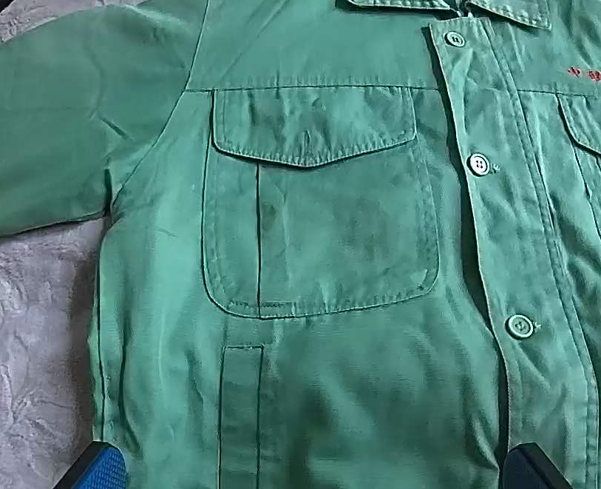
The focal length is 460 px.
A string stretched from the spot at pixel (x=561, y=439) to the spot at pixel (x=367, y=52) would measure 11.4 inches.
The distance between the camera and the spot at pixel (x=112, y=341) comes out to 10.3 inches.
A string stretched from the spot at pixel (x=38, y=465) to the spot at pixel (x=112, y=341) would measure 4.4 inches.
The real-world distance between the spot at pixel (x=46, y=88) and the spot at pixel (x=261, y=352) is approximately 11.9 inches.
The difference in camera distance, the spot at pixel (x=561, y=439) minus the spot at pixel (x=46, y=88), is -5.7 inches.
